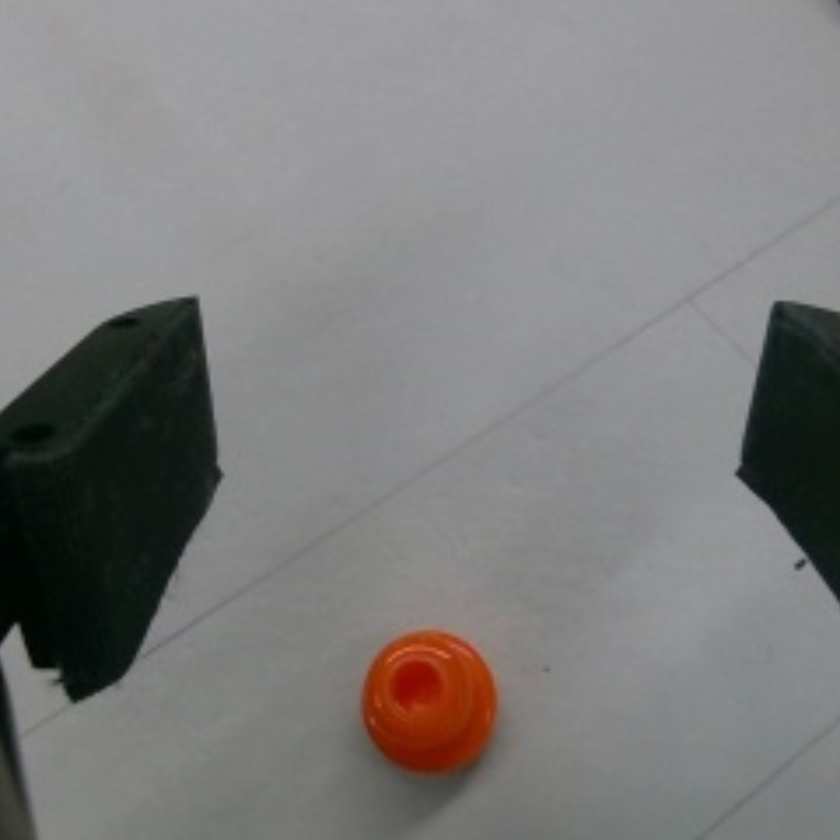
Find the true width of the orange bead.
Just about 2.5 cm.
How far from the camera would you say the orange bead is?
Approximately 13.9 cm.
